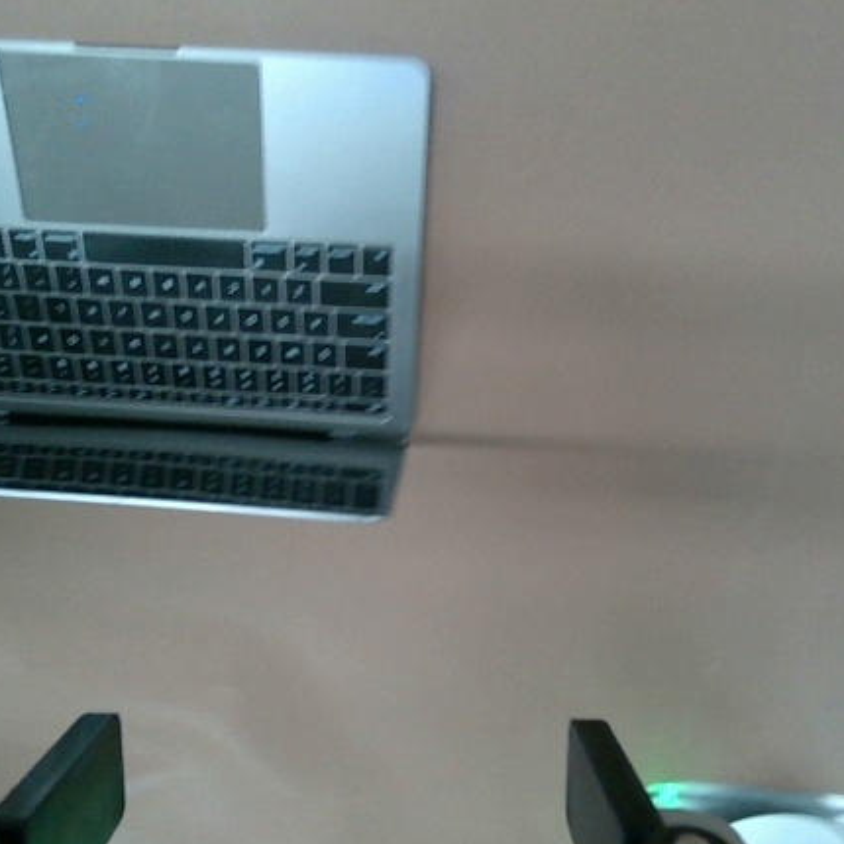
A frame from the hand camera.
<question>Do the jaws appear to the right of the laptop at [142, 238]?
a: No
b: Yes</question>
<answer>b</answer>
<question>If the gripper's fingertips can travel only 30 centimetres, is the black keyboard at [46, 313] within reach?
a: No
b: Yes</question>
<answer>a</answer>
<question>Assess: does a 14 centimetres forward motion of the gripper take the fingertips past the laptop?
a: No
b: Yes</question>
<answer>a</answer>
